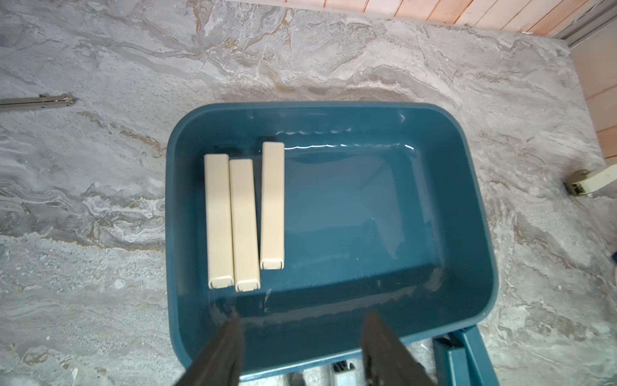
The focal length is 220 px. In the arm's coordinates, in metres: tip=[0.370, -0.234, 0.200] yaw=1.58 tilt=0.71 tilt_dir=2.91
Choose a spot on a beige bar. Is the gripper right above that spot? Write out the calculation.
Beige bar: pixel (241, 166)
Where the gripper would land: (275, 272)
Offset right in the picture ≈ -0.045 m
Offset up in the picture ≈ 0.112 m
Picture right, in the arm's axes = (cos(yaw), sin(yaw)) = (cos(1.58), sin(1.58)) = (-0.009, 1.000)
Picture up, in the arm's axes = (-sin(yaw), cos(yaw)) = (-1.000, -0.009)
Move = offset right × picture right + offset up × picture up = -0.045 × (-0.009, 1.000) + 0.112 × (-1.000, -0.009) = (-0.112, -0.046) m
New position = tip + move = (0.370, -0.234) + (-0.112, -0.046) = (0.258, -0.280) m
Length of the move = √((-0.112)² + (-0.046)²) = 0.121 m
Lined up (within 0.02 m)? 0.121 ≥ 0.02, so no
